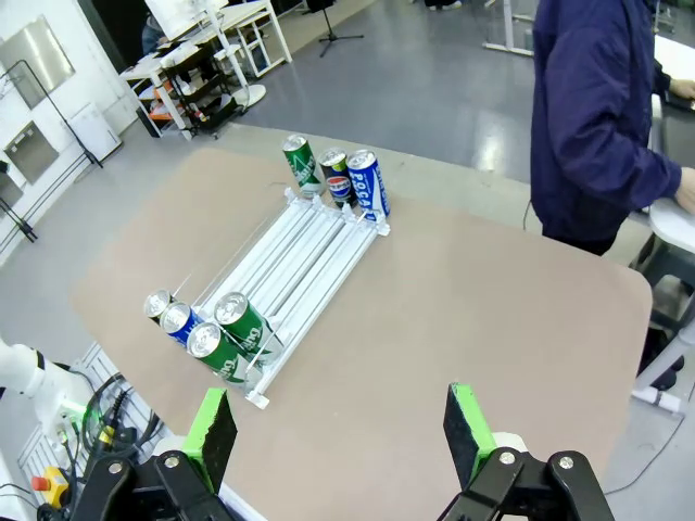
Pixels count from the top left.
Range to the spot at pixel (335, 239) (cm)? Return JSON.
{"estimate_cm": 72}
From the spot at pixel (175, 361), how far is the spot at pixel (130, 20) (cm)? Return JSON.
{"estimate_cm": 421}
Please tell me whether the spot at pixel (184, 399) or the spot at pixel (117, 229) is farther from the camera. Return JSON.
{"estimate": "spot at pixel (117, 229)"}
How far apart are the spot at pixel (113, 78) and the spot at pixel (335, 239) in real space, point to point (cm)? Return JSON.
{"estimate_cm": 411}
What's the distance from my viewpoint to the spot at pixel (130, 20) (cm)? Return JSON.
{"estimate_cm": 310}
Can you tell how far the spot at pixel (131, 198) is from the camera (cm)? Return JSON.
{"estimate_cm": 273}
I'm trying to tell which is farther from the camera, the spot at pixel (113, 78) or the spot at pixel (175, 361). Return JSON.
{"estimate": "spot at pixel (113, 78)"}
